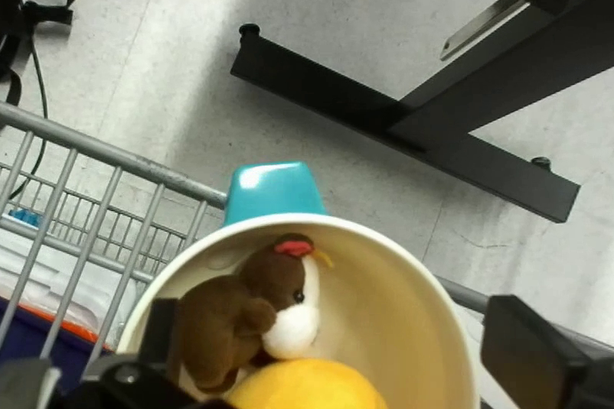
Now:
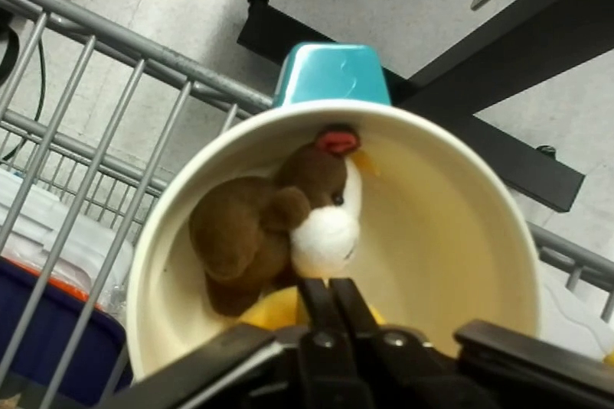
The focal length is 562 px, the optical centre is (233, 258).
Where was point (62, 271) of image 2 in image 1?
[71, 312]
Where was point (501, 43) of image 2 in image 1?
[482, 73]
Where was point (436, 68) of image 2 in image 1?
[424, 93]
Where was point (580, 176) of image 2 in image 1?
[576, 187]
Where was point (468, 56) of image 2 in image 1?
[451, 84]
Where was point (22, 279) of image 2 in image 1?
[31, 322]
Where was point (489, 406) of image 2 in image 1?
on the gripper
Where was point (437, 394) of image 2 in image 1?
on the gripper
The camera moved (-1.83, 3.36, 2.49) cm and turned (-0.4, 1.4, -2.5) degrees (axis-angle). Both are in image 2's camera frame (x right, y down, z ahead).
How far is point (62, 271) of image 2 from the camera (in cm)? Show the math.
In image 1: (71, 312)
Lens distortion: small
With the camera's turn undone = (71, 312) rotated by (0.4, -1.4, 2.5) degrees = (54, 301)
Disparity in y = 301 − 271 = 30 px
Pixels from centre = 301 − 258 = 43 px
Depth = (focal length × move down − pixels from centre × move ahead) ÷ disparity = (562 × 3.36 − 43 × 2.49) ÷ 30 = (1888.32 − 107.07) ÷ 30 = 1781.25 ÷ 30 = 59.4 cm
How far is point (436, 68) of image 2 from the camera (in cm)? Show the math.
In image 1: (424, 93)
Lens distortion: small
With the camera's turn undone = (424, 93) rotated by (0.4, -1.4, 2.5) degrees = (416, 98)
Disparity in y = 98 − 68 = 30 px
Pixels from centre = 98 − 258 = -160 px
Depth = (focal length × move down − pixels from centre × move ahead) ÷ disparity = (562 × 3.36 − (-160) × 2.49) ÷ 30 = (1888.32 − (-398.4)) ÷ 30 = 2286.72 ÷ 30 = 76.2 cm
